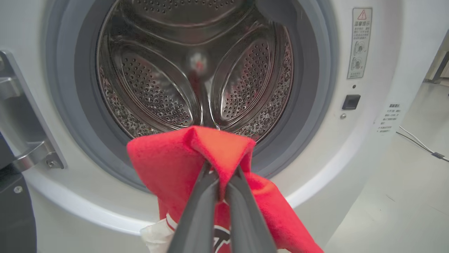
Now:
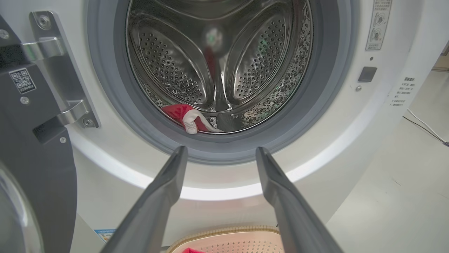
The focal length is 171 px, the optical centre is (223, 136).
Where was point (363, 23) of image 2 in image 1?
[343, 52]
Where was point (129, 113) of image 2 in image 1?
[98, 152]
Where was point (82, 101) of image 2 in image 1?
[43, 142]
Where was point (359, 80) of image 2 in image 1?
[343, 108]
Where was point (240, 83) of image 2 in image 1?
[226, 104]
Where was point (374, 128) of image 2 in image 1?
[363, 154]
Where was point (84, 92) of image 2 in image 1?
[45, 132]
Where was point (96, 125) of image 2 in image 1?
[62, 167]
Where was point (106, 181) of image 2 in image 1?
[75, 225]
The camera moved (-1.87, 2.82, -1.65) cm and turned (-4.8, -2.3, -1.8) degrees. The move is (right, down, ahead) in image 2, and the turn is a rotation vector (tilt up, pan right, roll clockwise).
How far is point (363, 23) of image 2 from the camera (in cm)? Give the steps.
Same point in image 1: (343, 52)
Lens distortion: too large to triangulate
Depth ≈ 19.4 cm
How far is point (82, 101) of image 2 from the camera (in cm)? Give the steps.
Same point in image 1: (43, 142)
Lens distortion: too large to triangulate
Depth ≈ 20.8 cm
